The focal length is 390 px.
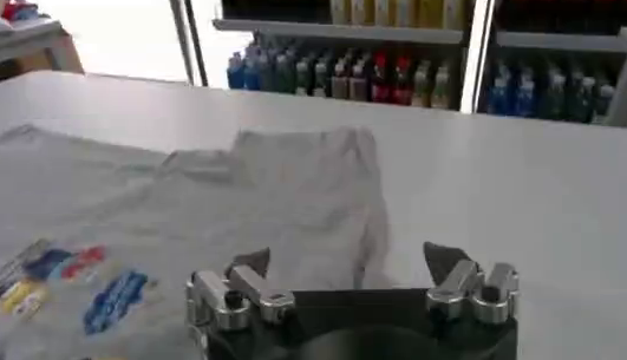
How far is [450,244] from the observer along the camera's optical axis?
0.338 m

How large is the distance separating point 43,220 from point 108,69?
266.5 cm

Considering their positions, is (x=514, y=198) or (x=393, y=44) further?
(x=393, y=44)

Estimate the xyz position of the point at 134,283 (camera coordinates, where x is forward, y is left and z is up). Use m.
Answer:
(0.329, 0.146, -0.085)

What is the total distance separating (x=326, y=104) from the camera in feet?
1.972

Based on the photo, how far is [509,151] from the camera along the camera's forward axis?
457 millimetres

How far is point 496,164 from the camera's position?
435mm

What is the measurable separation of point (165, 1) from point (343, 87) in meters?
1.447

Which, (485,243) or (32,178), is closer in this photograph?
(485,243)

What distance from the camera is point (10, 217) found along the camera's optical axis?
416 millimetres

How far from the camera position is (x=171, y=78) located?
2.540 meters

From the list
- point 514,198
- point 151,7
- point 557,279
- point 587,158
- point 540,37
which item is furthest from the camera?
point 151,7

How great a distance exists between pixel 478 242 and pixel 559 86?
1033 mm

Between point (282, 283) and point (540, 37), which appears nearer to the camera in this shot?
point (282, 283)

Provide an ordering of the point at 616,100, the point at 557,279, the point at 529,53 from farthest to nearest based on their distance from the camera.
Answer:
the point at 529,53
the point at 616,100
the point at 557,279

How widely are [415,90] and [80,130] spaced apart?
101.3 centimetres

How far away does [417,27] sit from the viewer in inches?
47.43

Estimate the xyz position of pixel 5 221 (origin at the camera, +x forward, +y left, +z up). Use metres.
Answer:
(0.413, 0.310, -0.041)

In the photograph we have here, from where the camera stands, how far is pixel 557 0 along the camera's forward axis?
3.383 ft

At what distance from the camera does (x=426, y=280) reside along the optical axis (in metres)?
0.308

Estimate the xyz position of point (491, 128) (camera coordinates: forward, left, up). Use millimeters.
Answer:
(507, -239, 70)

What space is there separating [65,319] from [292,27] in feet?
3.968

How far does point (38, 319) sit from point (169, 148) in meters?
0.257
